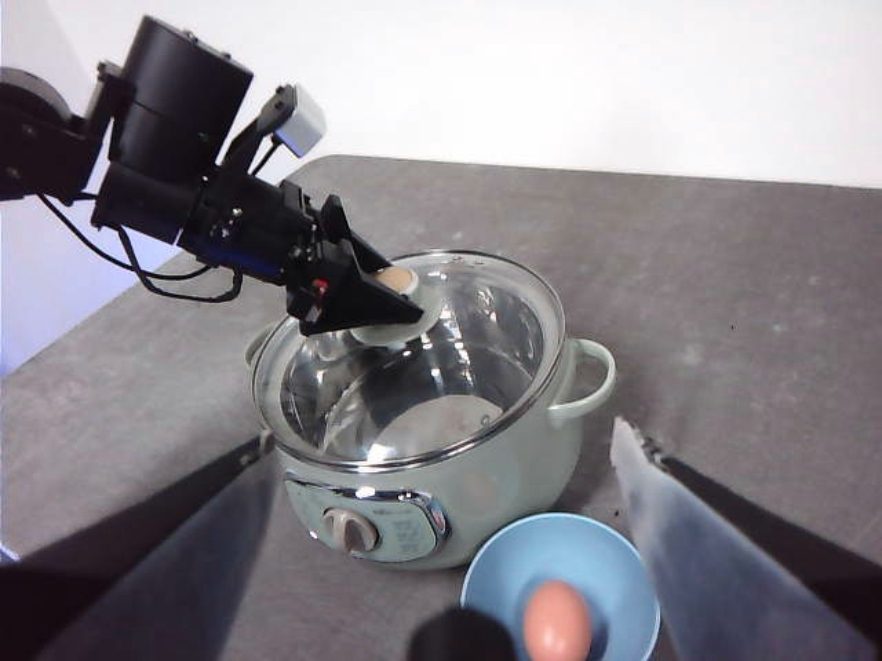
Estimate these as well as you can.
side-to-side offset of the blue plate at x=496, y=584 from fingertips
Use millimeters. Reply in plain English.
The sideways correction needed to align the end effector with the blue plate at x=496, y=584 is 31 millimeters to the right.

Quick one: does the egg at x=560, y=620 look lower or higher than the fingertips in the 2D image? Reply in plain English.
The egg at x=560, y=620 is lower in the 2D image.

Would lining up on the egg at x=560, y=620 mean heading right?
yes

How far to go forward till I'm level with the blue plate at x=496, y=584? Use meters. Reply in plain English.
The blue plate at x=496, y=584 lies ahead of the gripper tips, along the gripper axis, by 0.210 meters.

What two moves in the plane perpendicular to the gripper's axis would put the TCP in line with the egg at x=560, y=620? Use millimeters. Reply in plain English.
The in-plane displacement from the gripper axis to the egg at x=560, y=620 amounts to 67 millimeters to the right and 234 millimeters down.

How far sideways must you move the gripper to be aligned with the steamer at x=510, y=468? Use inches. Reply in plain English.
For the fingers to line up with the steamer at x=510, y=468, the hand should shift 1.5 inches to the right.

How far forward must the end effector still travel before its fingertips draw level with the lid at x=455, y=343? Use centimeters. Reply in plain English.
Depth-wise, along the approach, the lid at x=455, y=343 lies in front of the fingers by 38.0 centimeters.

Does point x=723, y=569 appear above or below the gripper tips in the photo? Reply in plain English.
Point x=723, y=569 appears below the gripper tips in the photo.

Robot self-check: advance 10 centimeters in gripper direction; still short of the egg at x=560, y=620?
yes

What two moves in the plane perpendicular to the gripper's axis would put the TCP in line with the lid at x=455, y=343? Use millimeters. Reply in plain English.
To line the gripper up with the lid at x=455, y=343 in its own frame, it should move 4 millimeters to the right and 134 millimeters down.

